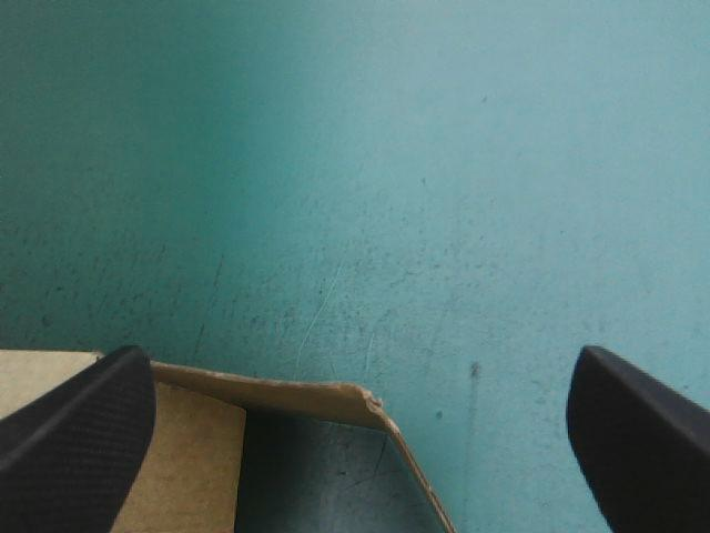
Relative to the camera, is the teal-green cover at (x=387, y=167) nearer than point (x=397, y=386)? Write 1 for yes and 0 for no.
0
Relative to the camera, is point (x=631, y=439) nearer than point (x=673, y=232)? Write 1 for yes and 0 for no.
1
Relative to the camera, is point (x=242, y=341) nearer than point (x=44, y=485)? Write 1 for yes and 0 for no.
0
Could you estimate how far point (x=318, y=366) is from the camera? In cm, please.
38.1 cm
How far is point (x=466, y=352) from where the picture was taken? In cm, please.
37.6 cm
